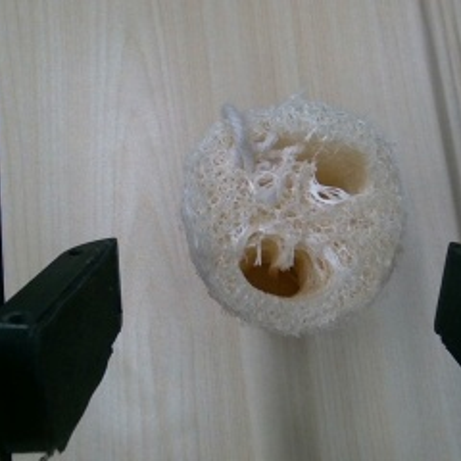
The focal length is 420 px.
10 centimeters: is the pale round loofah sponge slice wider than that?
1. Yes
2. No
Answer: 2
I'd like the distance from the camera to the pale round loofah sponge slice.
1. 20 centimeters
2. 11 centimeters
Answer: 2
